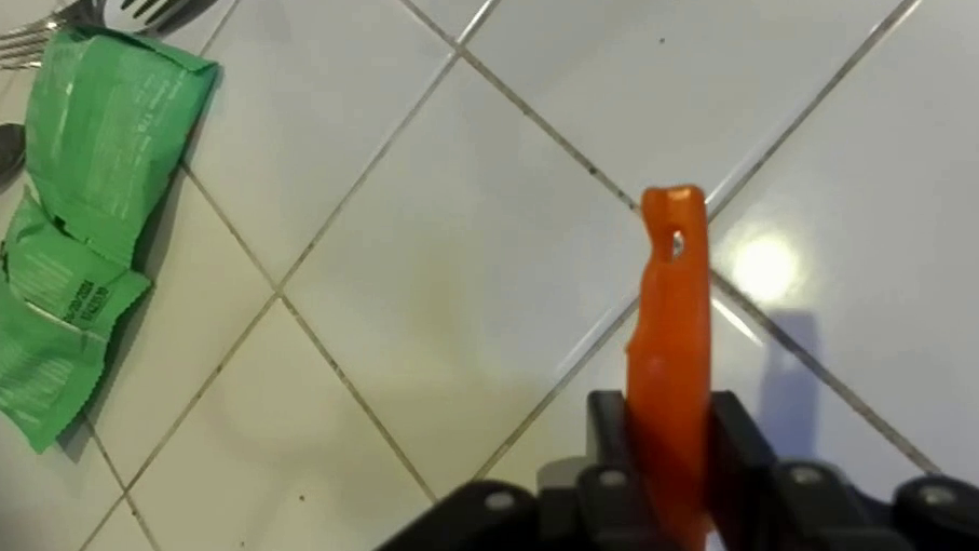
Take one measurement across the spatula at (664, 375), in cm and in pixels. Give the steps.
Physical size ≈ 1.6 cm
Endpoints: (627, 376), (709, 375)
Size in pixels = √((709 - 627)² + (376 - 375)²) = 82 px
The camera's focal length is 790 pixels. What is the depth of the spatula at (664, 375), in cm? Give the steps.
Distance = focal length · physical size / size in pixels = 790 · 1.6 / 82 = 15.4 cm
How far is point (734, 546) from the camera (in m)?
0.15
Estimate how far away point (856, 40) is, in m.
0.21
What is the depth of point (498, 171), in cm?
26.5
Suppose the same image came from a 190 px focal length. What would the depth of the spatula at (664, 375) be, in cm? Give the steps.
Distance = focal length · physical size / size in pixels = 190 · 1.6 / 82 = 3.7 cm
